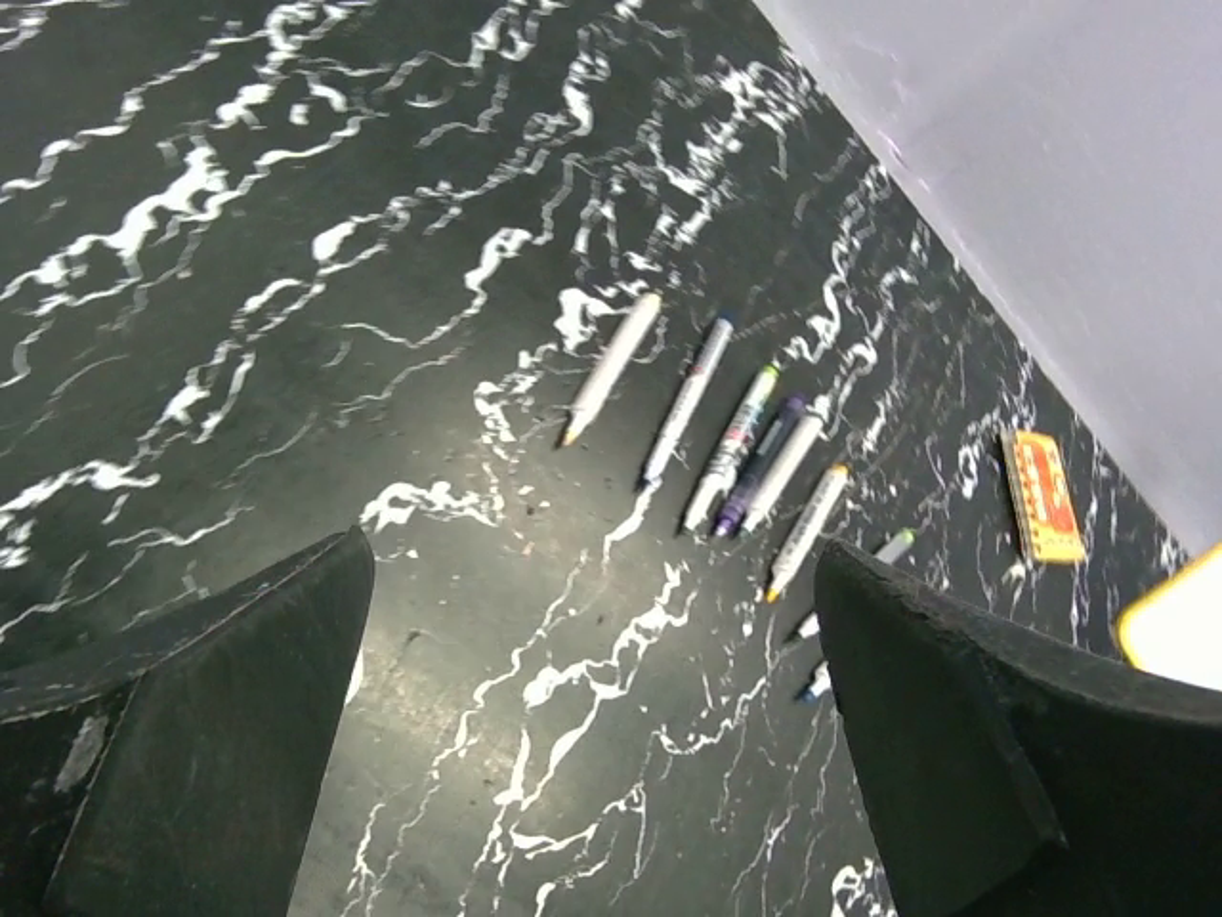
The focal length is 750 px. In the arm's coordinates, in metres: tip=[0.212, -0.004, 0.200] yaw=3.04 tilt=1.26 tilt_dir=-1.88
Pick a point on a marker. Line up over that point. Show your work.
Marker: pixel (596, 386)
Spot straight below the gripper: (344, 636)
Error right in the picture ≈ 0.112 m
Error up in the picture ≈ 0.133 m
Picture right, in the arm's axes = (cos(yaw), sin(yaw)) = (cos(3.04), sin(3.04)) = (-0.995, 0.101)
Picture up, in the arm's axes = (-sin(yaw), cos(yaw)) = (-0.101, -0.995)
Move = error right · picture right + error up · picture up = 0.112 · (-0.995, 0.101) + 0.133 · (-0.101, -0.995) = (-0.125, -0.121) m
Goal = tip + move = (0.212, -0.004) + (-0.125, -0.121) = (0.087, -0.125) m
Distance to move = √((-0.125)² + (-0.121)²) = 0.174 m
Lined up before moving (within 0.02 m)? 0.174 ≥ 0.02, so no
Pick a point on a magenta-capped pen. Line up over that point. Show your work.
Magenta-capped pen: pixel (791, 409)
Spot straight below the gripper: (344, 636)
Error right in the picture ≈ 0.258 m
Error up in the picture ≈ 0.154 m
Picture right, in the arm's axes = (cos(yaw), sin(yaw)) = (cos(3.04), sin(3.04)) = (-0.995, 0.101)
Picture up, in the arm's axes = (-sin(yaw), cos(yaw)) = (-0.101, -0.995)
Move = error right · picture right + error up · picture up = 0.258 · (-0.995, 0.101) + 0.154 · (-0.101, -0.995) = (-0.272, -0.127) m
Goal = tip + move = (0.212, -0.004) + (-0.272, -0.127) = (-0.060, -0.131) m
Distance to move = √((-0.272)² + (-0.127)²) = 0.300 m
Lined up before moving (within 0.02 m)? 0.300 ≥ 0.02, so no
